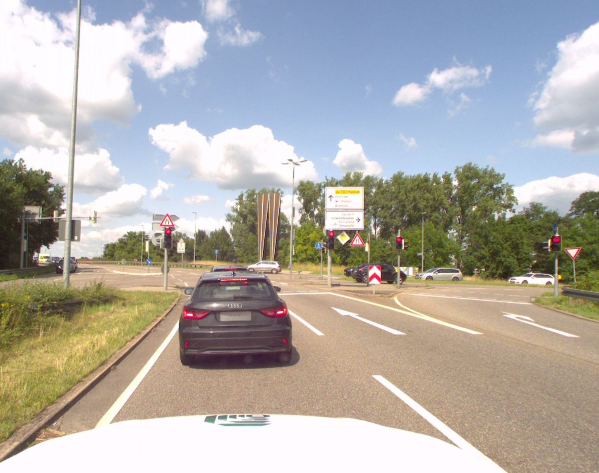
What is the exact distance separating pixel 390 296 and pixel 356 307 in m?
4.45

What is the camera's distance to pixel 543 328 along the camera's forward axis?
34.9 ft

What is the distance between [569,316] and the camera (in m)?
14.2

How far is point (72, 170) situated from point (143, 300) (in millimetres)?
5666

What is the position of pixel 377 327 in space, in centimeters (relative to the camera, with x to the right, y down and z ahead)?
(170, 209, 957)

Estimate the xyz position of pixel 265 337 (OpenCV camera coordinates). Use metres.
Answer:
(-0.54, 1.46, 5.81)

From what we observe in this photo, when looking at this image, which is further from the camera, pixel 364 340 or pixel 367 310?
pixel 367 310

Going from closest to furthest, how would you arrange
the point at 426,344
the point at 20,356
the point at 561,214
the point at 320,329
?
the point at 20,356, the point at 426,344, the point at 320,329, the point at 561,214

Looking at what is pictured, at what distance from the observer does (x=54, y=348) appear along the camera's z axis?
5.74m

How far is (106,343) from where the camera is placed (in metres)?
6.40

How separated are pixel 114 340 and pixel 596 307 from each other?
15397mm

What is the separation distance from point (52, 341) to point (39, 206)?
4119cm

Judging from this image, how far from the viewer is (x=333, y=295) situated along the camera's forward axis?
18.1 m

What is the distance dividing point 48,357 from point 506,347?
7.64 meters

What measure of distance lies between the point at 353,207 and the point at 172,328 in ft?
55.3

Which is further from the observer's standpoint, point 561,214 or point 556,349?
point 561,214

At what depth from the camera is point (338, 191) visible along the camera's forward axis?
80.2 feet

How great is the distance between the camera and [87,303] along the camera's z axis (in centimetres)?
1038

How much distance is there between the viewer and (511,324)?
430 inches

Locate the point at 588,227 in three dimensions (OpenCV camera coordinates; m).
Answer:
(48.21, -1.12, 78.99)

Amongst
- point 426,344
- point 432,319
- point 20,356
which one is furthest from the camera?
point 432,319

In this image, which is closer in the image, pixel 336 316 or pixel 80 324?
pixel 80 324

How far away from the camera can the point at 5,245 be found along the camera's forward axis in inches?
1550
